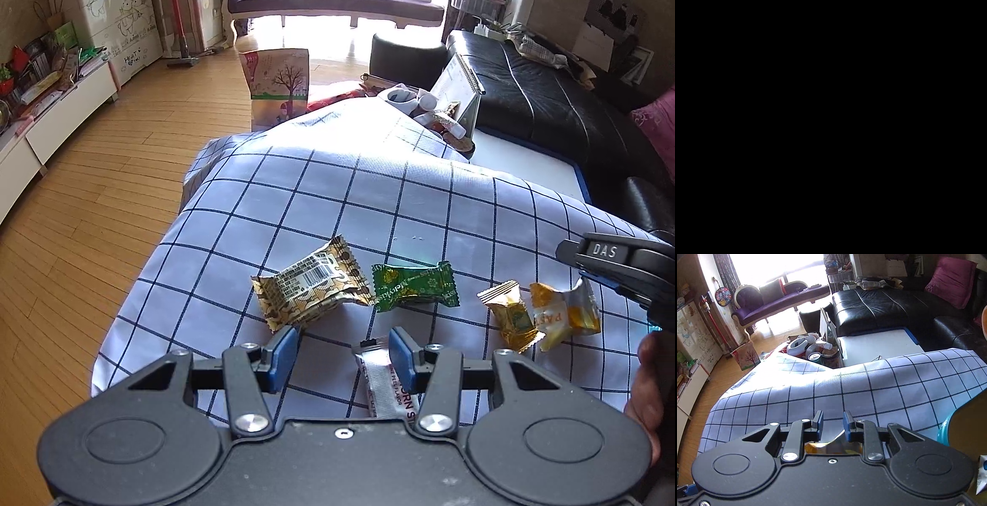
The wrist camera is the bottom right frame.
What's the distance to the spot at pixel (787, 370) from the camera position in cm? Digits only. 40.8
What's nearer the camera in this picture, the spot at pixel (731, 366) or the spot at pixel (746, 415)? spot at pixel (746, 415)
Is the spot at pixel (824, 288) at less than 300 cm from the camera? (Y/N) Y
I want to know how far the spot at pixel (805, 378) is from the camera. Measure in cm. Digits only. 23.4
